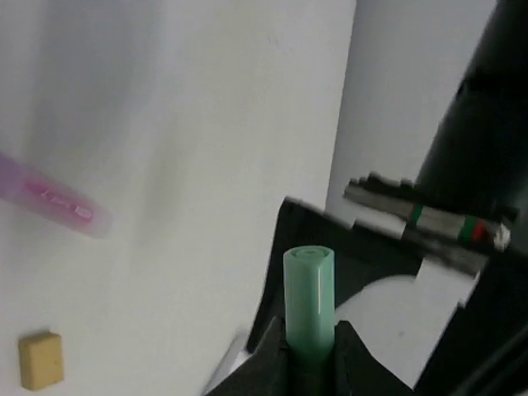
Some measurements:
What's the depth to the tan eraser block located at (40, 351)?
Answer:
28.4 cm
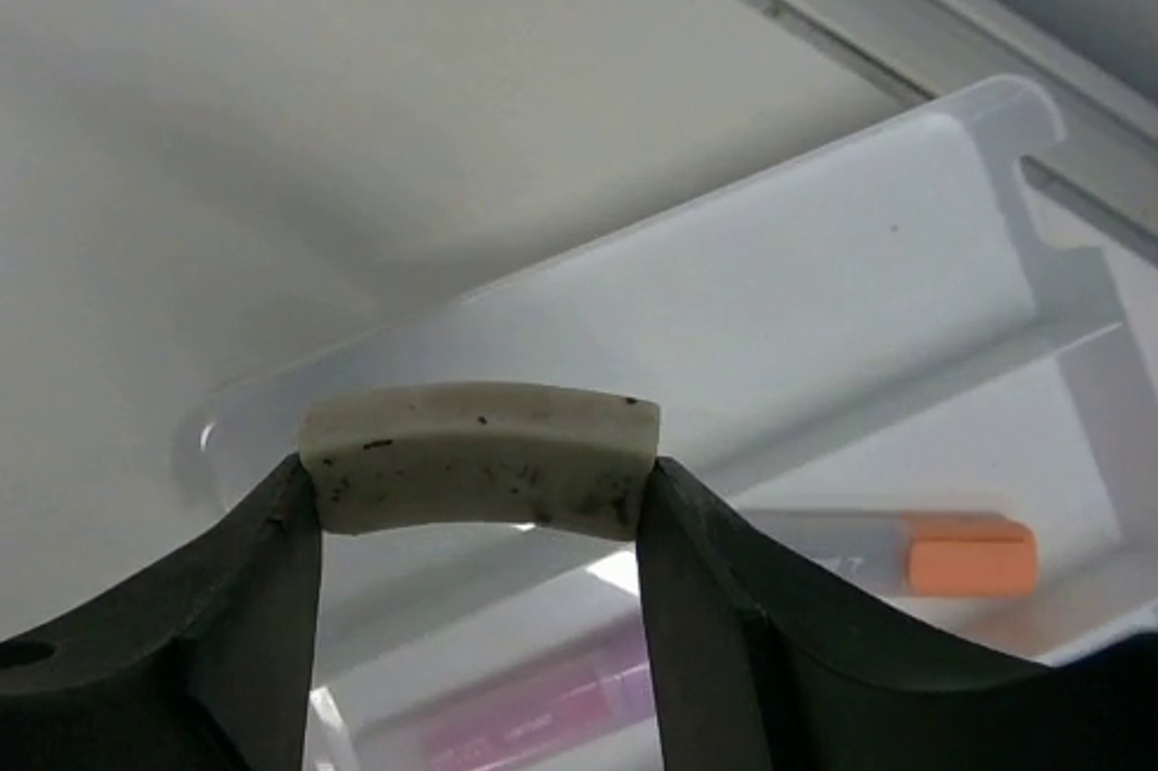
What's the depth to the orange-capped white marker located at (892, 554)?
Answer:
29.0 cm
